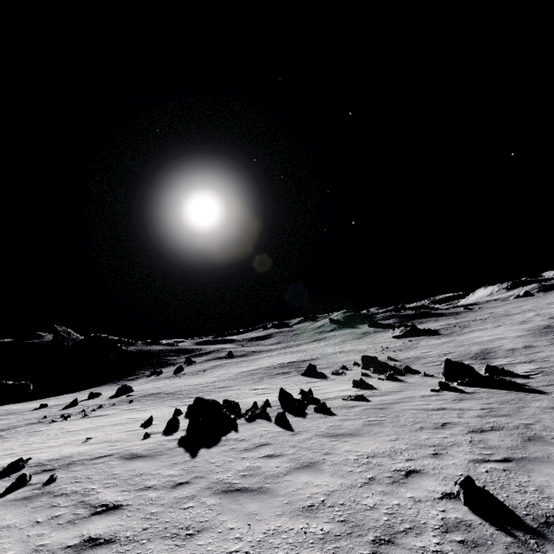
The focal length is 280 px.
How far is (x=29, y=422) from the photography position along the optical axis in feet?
69.4

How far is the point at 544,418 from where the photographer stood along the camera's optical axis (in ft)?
28.3

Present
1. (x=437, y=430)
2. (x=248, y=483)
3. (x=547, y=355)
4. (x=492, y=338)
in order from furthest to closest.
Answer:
(x=492, y=338) → (x=547, y=355) → (x=437, y=430) → (x=248, y=483)

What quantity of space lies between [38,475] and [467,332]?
51.2 meters

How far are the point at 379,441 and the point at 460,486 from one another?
3.17 m

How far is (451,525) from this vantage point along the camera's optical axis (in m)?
4.04

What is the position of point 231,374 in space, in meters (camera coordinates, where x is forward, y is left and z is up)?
(38.28, 6.28, -13.46)

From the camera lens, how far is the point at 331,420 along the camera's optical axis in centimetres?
1042

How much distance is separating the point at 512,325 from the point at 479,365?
28285 mm

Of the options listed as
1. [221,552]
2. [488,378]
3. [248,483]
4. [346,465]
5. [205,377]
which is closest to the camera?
[221,552]

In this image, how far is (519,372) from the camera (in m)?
16.3

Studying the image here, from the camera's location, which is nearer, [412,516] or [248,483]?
[412,516]

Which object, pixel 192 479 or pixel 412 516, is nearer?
pixel 412 516

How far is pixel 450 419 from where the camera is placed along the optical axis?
9328 millimetres

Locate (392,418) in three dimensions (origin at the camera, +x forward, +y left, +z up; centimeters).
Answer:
(1000, -417, -511)

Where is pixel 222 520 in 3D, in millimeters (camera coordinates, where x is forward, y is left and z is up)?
(4453, 884, -3917)

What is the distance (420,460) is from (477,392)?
9.39m

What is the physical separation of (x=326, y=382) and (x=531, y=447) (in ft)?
52.5

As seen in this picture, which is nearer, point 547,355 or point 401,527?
point 401,527

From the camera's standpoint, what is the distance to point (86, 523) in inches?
182

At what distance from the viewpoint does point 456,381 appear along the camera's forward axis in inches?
625

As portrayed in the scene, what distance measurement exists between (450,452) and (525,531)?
3.03 metres

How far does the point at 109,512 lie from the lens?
16.1 feet
